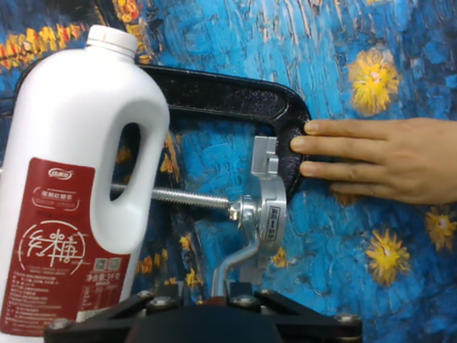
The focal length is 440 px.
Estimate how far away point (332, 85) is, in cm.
45.3
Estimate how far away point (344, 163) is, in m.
0.425
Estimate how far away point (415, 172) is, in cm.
39.5
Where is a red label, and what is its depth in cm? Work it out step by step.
Location: (66, 278)
Edge pixels: (15, 244), (128, 265)
Size in the image = √((128 - 15)² + (265 - 244)²) = 115 px
Physical size ≈ 8.9 cm
Depth = focal length × physical size / size in the image = 440 × 8.9 / 115 = 34.1 cm
